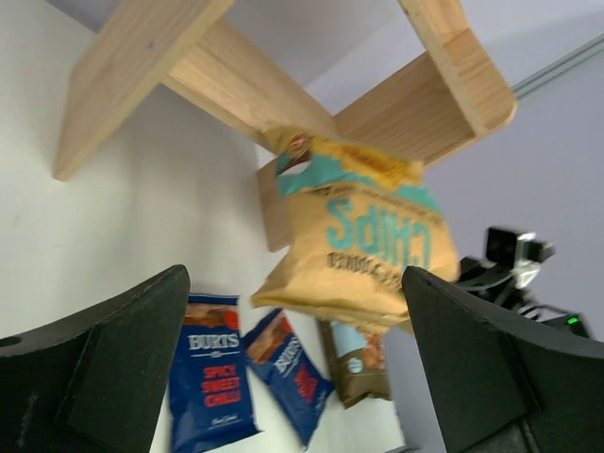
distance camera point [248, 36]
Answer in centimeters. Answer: 68.8 cm or so.
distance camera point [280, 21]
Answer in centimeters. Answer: 67.3 cm or so.
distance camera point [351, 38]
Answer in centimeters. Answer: 73.1 cm or so.
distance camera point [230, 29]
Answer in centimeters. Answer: 51.1 cm or so.
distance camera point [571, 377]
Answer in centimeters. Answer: 5.9 cm or so.
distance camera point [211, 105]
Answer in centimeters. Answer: 39.8 cm or so.
